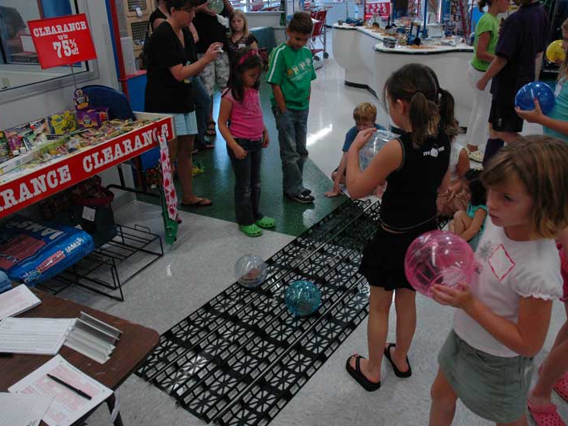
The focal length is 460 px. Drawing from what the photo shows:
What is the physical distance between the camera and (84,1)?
3.20 metres

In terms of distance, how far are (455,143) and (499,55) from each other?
1445mm

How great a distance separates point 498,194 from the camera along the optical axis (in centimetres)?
110

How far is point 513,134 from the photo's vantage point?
359cm

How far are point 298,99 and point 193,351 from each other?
201 centimetres

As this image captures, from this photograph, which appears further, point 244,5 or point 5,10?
point 244,5

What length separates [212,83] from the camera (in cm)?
501

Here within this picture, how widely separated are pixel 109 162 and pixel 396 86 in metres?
1.80

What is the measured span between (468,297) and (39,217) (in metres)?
2.82

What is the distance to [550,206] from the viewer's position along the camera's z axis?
1049 mm

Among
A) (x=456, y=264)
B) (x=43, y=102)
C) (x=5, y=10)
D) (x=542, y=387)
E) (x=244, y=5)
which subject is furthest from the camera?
(x=244, y=5)

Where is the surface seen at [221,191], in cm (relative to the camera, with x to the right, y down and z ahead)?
(-55, -19, 410)

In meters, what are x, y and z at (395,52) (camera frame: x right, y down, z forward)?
(1.26, -1.82, 5.30)

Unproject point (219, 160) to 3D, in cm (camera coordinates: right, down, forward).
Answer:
(-67, -54, 481)

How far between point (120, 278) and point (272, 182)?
1791 millimetres

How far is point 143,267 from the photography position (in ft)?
9.91

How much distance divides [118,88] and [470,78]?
310 cm

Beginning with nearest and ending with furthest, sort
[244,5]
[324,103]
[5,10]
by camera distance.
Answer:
[5,10], [324,103], [244,5]

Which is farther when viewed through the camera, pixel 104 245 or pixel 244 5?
pixel 244 5

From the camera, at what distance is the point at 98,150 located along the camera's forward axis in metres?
2.61

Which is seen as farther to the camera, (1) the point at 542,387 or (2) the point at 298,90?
(2) the point at 298,90

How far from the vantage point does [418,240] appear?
136 cm

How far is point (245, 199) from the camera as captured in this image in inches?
130
